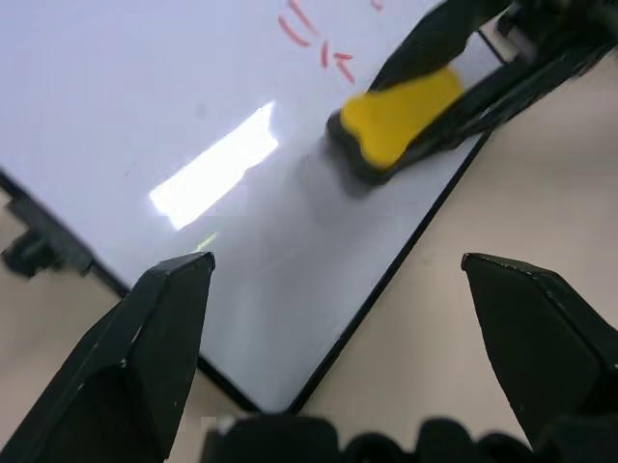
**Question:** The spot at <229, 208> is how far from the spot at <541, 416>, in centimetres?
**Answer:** roughly 12.2 centimetres

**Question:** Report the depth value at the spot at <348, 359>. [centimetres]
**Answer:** roughly 16.8 centimetres

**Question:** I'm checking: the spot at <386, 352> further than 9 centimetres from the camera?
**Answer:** yes

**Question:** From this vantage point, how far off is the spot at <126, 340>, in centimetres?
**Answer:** roughly 6.1 centimetres

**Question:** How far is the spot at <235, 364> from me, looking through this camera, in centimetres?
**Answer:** roughly 14.4 centimetres

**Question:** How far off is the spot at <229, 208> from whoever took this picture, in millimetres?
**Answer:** roughly 156 millimetres

